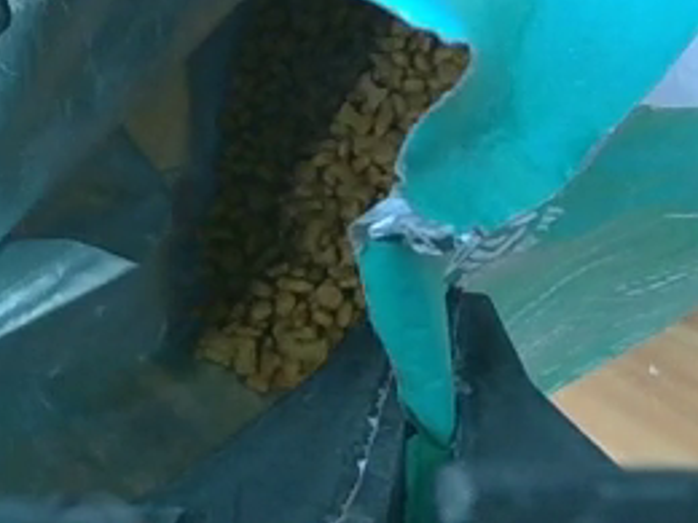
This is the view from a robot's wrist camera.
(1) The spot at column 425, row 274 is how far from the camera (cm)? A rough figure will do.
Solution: approximately 11 cm
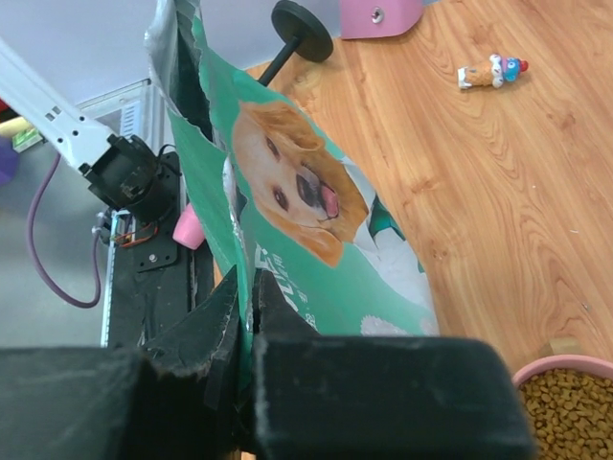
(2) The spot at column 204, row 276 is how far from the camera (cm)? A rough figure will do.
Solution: approximately 54 cm
